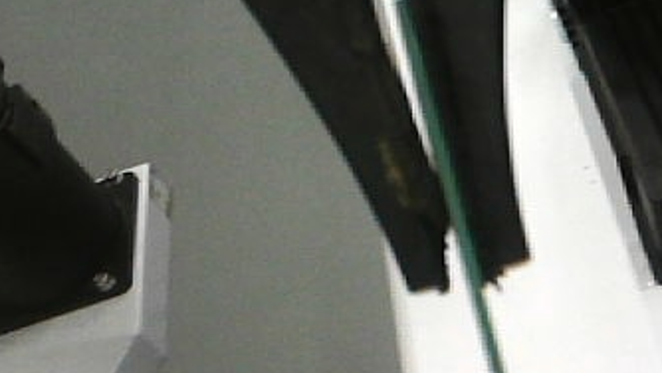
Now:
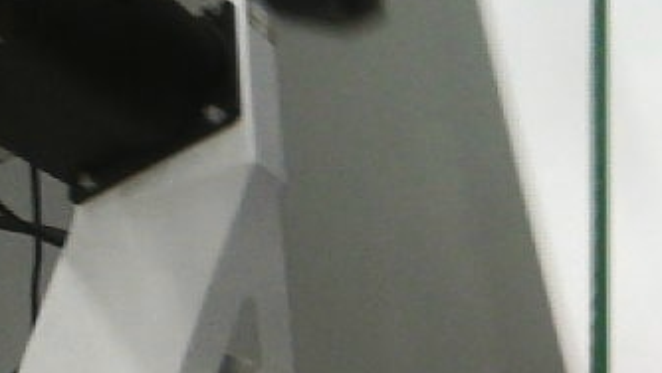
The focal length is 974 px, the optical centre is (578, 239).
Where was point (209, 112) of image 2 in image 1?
[98, 279]
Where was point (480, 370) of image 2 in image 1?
out of view
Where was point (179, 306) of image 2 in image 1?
out of view
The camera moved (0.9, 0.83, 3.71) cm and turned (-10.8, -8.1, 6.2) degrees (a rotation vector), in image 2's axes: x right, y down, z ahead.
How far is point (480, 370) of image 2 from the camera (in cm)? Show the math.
Match in image 1: out of view, so can't triangulate
Estimated depth ≈ 109.4 cm
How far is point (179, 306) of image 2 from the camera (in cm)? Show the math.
Match in image 1: out of view, so can't triangulate
Estimated depth ≈ 42.9 cm
